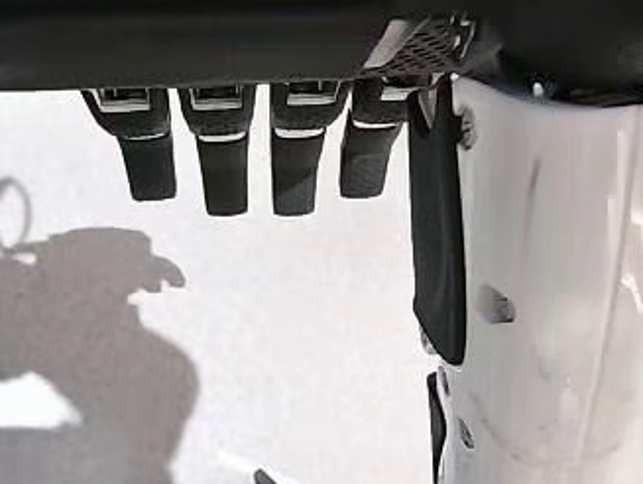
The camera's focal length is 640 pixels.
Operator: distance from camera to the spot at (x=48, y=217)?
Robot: approx. 476 mm
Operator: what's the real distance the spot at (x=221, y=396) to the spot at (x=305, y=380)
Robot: approx. 80 mm
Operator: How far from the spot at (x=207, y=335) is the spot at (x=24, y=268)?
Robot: approx. 155 mm
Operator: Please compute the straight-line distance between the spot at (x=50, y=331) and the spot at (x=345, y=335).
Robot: approx. 260 mm
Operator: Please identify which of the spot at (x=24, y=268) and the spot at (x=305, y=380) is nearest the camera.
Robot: the spot at (x=24, y=268)
